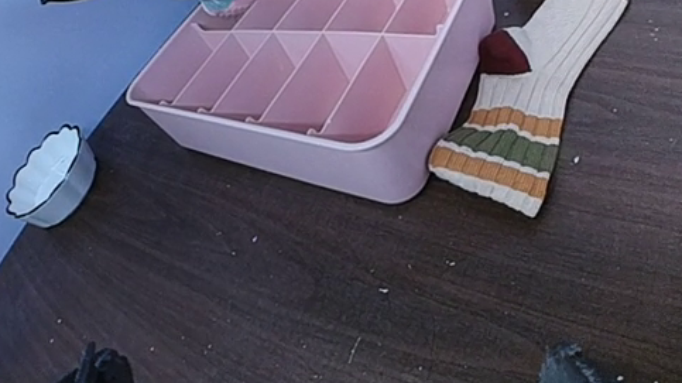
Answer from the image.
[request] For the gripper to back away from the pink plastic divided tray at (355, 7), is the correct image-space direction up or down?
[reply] down
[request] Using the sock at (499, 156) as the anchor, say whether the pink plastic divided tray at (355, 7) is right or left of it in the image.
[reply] left
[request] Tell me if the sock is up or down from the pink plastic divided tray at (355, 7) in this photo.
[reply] down
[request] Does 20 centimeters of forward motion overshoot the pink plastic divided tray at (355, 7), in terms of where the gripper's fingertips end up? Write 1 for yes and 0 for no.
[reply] 0
